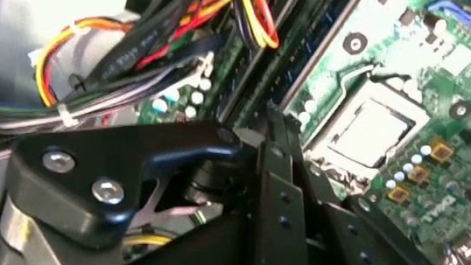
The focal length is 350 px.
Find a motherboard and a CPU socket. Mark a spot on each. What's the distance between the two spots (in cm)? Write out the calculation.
Motherboard: at (400, 73), depth ≈ 17.8 cm
CPU socket: at (378, 119), depth ≈ 18.8 cm
Offset across the image ≈ 2.4 cm
Depth offset = 18.8 − 17.8 = 1.0 cm
Straight-line distance = √(offset across the image² + depth offset²) = √(2.4² + 1.0²) = 2.6 cm
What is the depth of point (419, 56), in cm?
17.3
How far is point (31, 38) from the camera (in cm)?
18.9
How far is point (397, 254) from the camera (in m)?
0.101
